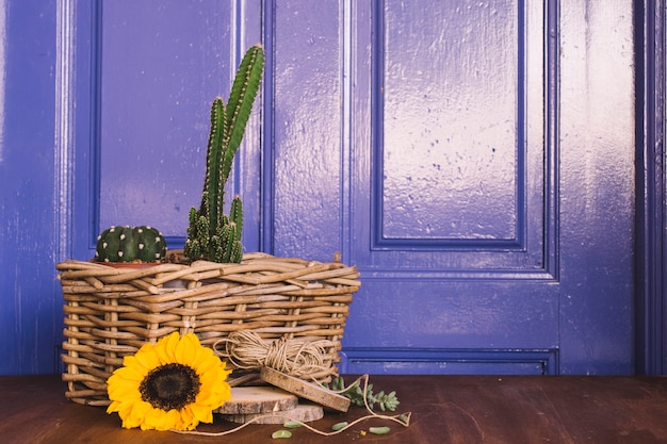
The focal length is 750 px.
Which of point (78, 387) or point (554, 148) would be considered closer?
point (78, 387)

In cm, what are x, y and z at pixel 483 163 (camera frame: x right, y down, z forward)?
(30, -12, 152)

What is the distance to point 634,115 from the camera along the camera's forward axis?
59.6 inches

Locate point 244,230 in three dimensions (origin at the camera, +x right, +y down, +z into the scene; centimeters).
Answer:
(-18, 2, 152)

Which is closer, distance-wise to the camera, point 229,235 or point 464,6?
point 229,235

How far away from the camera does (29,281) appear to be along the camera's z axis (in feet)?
4.91

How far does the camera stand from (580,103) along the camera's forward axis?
1.51m

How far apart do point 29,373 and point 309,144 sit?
2.37 ft

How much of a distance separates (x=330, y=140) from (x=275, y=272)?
0.49 meters

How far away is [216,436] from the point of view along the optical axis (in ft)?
3.24

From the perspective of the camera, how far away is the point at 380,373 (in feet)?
4.95

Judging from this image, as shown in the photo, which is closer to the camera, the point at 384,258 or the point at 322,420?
the point at 322,420

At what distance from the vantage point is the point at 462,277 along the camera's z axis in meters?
1.51

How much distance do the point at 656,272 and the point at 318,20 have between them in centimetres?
83

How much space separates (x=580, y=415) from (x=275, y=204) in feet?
2.31

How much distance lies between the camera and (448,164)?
1.52 m

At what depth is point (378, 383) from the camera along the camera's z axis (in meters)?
1.38

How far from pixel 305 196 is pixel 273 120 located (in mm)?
166

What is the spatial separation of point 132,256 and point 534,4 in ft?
3.07

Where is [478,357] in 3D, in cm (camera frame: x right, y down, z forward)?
(29, 27, 150)

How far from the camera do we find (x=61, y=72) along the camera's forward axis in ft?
4.96
